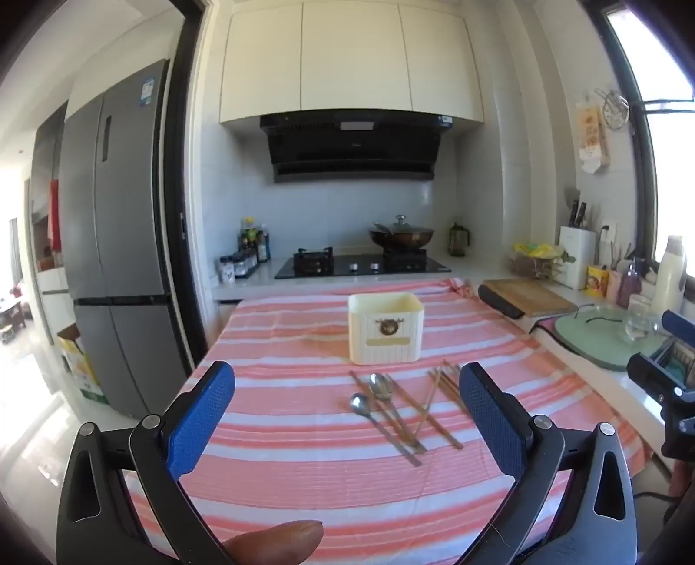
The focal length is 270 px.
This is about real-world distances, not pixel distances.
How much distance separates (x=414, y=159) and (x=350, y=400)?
1.282m

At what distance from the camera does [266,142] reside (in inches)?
53.43

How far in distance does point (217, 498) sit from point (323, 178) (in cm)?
142.4

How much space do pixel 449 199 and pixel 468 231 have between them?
0.254m

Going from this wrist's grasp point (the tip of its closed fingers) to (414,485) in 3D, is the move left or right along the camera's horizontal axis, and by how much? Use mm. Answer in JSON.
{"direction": "right", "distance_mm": 92}

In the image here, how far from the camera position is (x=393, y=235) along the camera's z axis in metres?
1.142

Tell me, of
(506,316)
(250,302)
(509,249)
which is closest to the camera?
(506,316)

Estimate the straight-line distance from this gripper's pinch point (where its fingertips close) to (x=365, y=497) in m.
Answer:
0.271

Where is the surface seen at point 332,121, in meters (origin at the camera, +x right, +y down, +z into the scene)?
(-0.059, -0.746, 1.040)

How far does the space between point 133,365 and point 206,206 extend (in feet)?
2.957

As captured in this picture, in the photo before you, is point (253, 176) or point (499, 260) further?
point (253, 176)

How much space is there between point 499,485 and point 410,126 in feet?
4.549

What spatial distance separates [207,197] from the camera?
94.5 cm

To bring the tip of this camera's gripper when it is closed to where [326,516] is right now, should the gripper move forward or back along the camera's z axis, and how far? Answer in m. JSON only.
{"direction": "forward", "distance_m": 0.108}

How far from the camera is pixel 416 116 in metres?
1.024

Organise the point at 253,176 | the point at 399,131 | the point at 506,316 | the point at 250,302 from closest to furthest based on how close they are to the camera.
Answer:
the point at 506,316 < the point at 250,302 < the point at 399,131 < the point at 253,176

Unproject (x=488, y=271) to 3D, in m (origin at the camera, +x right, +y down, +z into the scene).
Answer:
(0.651, -0.072, 1.095)

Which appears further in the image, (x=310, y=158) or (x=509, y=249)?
(x=310, y=158)

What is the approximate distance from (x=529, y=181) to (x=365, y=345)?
1.139 metres

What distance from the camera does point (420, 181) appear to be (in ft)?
4.801

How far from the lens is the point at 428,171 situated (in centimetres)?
136.0

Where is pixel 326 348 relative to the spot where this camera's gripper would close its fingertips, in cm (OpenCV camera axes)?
(-4.6, 11.6, 52.1)

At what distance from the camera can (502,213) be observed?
3.416 ft

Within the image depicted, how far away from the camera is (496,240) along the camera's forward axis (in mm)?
1119

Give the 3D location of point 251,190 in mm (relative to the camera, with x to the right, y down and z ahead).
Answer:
(-547, -565, 1425)

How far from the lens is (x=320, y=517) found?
0.775 feet

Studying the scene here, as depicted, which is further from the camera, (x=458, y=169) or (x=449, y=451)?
(x=458, y=169)
